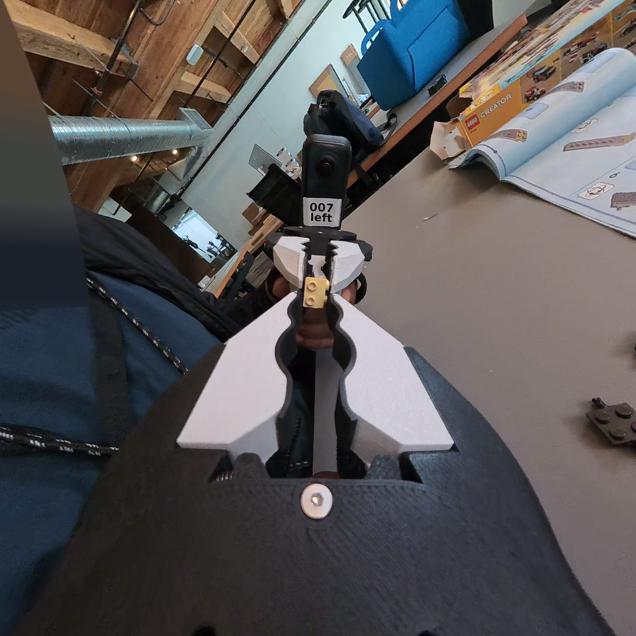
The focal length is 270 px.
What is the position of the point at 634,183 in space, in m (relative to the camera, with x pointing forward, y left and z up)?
(0.195, -0.232, 0.098)

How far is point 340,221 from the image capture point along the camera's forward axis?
285 mm

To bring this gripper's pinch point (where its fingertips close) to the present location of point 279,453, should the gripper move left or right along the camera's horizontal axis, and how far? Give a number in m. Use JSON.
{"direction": "left", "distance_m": 0.033}

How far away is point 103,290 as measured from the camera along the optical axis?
0.223 meters

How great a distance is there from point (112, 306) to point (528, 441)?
0.308 m

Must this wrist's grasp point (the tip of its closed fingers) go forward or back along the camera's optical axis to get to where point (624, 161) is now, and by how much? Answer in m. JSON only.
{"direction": "forward", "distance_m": 0.059}

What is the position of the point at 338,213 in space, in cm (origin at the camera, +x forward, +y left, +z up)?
(27.9, -2.2, 10.9)

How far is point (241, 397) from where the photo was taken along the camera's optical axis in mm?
75

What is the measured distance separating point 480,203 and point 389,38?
1.236 metres

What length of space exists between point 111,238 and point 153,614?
0.357m

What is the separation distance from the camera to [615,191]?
0.201 metres

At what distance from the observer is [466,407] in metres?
0.074

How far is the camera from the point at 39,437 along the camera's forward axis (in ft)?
0.478

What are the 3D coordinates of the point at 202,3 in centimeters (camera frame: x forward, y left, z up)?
(337.4, 145.9, 397.6)

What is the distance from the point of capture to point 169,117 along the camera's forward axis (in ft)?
16.182

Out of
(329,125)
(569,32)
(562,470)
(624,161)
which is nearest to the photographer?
(562,470)

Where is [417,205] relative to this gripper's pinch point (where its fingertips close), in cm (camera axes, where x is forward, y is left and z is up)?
(27.6, -16.1, 16.7)

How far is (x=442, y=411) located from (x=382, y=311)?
242 mm

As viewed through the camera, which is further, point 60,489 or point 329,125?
point 329,125

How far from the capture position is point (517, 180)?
0.925 feet

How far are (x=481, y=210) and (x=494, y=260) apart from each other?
0.096 m

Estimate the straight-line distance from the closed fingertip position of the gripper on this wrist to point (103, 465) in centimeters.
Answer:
16.5

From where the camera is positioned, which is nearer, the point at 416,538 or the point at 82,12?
the point at 416,538

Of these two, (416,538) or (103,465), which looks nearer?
(416,538)

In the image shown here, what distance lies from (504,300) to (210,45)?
6717mm

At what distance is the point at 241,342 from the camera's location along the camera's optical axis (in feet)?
0.313

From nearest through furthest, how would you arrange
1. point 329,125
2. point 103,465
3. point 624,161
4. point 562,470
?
point 562,470 → point 103,465 → point 624,161 → point 329,125
